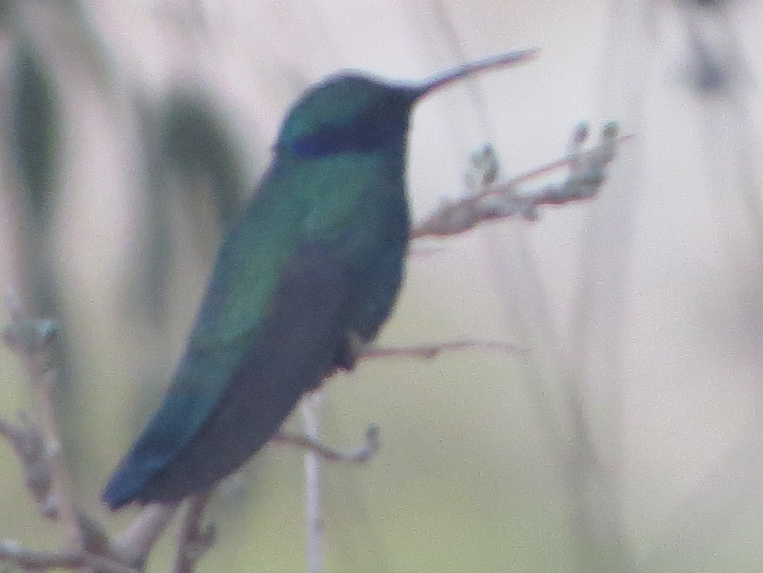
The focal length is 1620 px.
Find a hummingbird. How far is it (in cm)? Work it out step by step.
Pixel: (289, 282)
Opposite edges: (159, 500), (476, 61)
Size in the image = √((476 − 159)² + (500 − 61)²) = 541 px
True size ≈ 10.2 cm
Distance from the camera = focal length × true size ÷ size in the image = 1620 × 10.2 ÷ 541 = 30.5 cm
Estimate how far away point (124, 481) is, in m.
0.253
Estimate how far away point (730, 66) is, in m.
0.351
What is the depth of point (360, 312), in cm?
31.4
